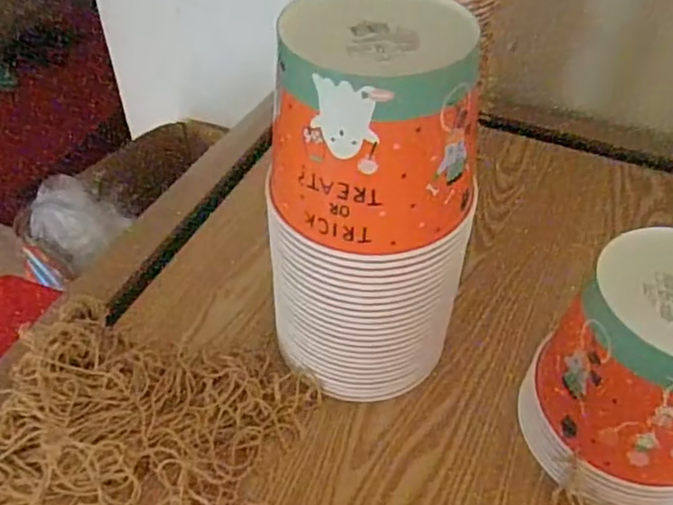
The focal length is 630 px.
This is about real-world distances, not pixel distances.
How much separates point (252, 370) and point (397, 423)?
0.138 meters

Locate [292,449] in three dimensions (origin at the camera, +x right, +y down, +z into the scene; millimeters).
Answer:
(-37, 167, 540)

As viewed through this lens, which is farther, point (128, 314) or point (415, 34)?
point (128, 314)

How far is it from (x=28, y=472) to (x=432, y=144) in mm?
401

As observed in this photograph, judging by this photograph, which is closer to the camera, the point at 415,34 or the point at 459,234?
the point at 415,34

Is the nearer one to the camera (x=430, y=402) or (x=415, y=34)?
(x=415, y=34)

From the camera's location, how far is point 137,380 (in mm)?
559

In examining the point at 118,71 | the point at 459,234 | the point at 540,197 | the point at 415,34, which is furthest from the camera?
the point at 118,71

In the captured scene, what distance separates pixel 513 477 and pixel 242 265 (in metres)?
0.350

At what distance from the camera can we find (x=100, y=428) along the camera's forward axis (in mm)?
522

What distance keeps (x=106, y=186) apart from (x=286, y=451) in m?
0.774

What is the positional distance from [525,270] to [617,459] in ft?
0.882

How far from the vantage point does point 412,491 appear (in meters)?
0.521

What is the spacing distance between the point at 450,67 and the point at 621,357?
226mm

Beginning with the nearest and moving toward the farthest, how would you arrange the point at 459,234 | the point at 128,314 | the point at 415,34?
the point at 415,34, the point at 459,234, the point at 128,314

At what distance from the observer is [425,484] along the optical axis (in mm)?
526

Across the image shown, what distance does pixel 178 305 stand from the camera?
25.76 inches

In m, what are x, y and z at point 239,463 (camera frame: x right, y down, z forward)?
(-0.079, 0.173, 0.522)

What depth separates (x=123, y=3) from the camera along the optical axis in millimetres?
1195

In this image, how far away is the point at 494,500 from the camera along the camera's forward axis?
20.34 inches

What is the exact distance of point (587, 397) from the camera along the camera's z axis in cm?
46.0

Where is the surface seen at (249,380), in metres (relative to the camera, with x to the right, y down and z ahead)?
(-0.077, 0.114, 0.567)

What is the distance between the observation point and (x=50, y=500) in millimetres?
497
